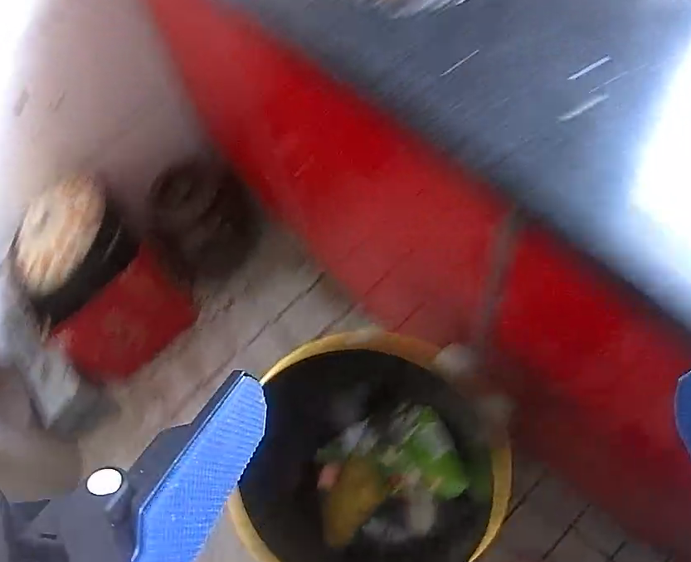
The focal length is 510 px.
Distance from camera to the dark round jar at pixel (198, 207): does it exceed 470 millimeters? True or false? true
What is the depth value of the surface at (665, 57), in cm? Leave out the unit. 22.4
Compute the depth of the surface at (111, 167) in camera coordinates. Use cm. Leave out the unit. 97.4
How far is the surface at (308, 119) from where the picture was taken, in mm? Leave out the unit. 479
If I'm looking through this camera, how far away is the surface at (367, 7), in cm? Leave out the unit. 27.4
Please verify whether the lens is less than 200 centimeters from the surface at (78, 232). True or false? true
